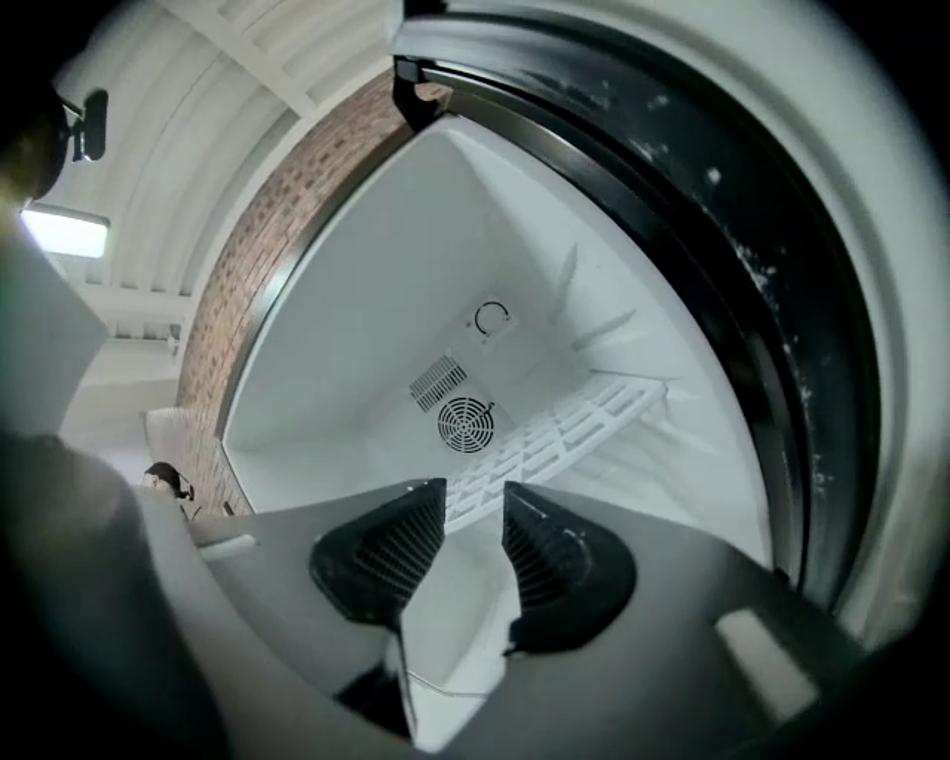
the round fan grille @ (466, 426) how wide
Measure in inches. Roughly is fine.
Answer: 3 inches
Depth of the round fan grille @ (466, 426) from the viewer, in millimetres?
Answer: 306 millimetres
